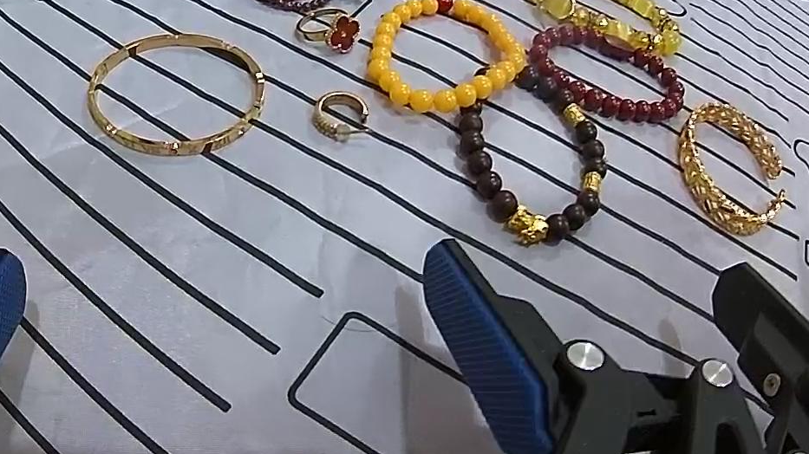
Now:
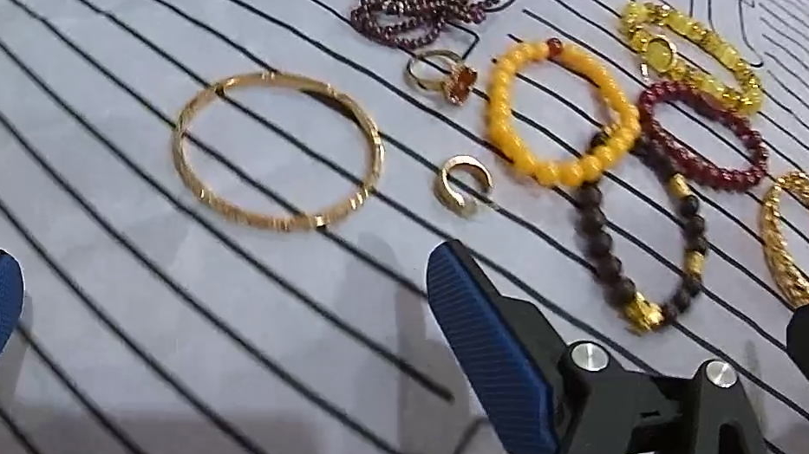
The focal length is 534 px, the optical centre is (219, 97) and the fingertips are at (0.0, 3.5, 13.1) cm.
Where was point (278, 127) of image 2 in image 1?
[178, 76]
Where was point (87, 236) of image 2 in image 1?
[13, 166]
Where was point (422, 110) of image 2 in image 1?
[309, 58]
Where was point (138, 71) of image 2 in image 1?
[66, 41]
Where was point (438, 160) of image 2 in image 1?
[317, 95]
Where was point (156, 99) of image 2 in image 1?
[78, 61]
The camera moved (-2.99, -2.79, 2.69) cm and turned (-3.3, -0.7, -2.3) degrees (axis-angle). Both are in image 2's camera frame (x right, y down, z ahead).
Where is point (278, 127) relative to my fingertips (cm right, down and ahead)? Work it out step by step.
Match in image 1: (178, 76)
Lens distortion: small
With the camera's turn undone = (178, 76) rotated by (3.3, 0.7, 2.3) degrees = (186, 44)
Disparity in x = 186 - 278 = -92 px
Pixels from centre = 186 - 219 = -33 px
Depth = (focal length * move right - pixels from centre * move ahead) / disparity = (534 * (-2.99) - (-33) * 2.69) / (-92) = (-1596.66 - (-88.77)) / (-92) = -1507.89 / (-92) = 16.4 cm
Right of the camera = (x - centre x) * depth / focal length = (278 - 219) * 16.4 / 534 = 1.8 cm
Down from the camera = (y - centre y) * depth / focal length = (127 - 97) * 16.4 / 534 = 0.9 cm
Offset = (right, down, depth) - fingertips = (1.8, 0.9, 16.4) - (0.0, 3.5, 13.1) = (1.8, -2.6, 3.3) cm
Between the fingers? no
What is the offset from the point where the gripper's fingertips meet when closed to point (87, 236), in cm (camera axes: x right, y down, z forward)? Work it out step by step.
Match in image 1: (13, 166)
Lens distortion: small
With the camera's turn undone = (13, 166) rotated by (3.3, 0.7, 2.3) degrees = (20, 127)
Disparity in y = 127 - 236 = -109 px
Pixels from centre = 127 - 97 = 30 px
Depth = (focal length * move down - pixels from centre * move ahead) / disparity = (534 * (-2.79) - 30 * 2.69) / (-109) = (-1489.86 - 80.7) / (-109) = -1570.56 / (-109) = 14.4 cm
Right of the camera ~ -3.7 cm
Down from the camera ~ 3.9 cm
Offset = (right, down, depth) - fingertips = (-3.7, 3.9, 14.4) - (0.0, 3.5, 13.1) = (-3.7, 0.4, 1.3) cm
Between the fingers? maybe
